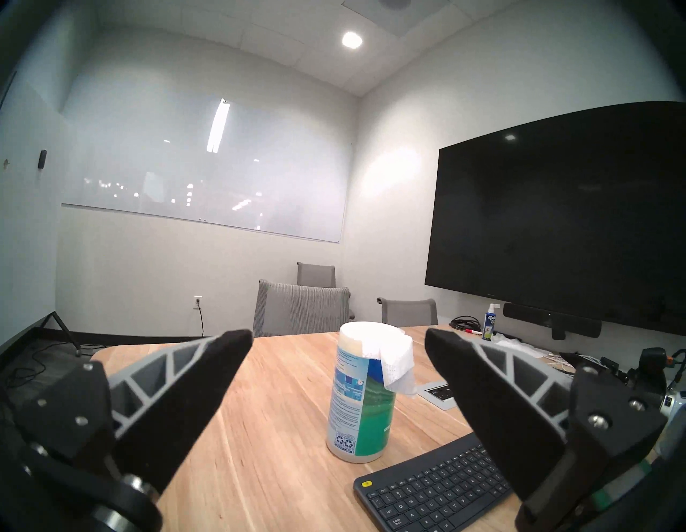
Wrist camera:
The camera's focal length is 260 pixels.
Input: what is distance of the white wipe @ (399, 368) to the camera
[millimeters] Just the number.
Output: 366
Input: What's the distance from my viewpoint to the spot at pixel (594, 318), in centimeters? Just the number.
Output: 91.2
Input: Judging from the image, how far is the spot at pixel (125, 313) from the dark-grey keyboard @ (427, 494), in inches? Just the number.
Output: 106.3
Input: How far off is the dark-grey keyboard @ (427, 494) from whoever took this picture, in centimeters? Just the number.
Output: 30.8
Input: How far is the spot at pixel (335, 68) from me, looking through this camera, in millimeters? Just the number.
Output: 2541
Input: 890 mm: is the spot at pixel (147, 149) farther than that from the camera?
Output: yes
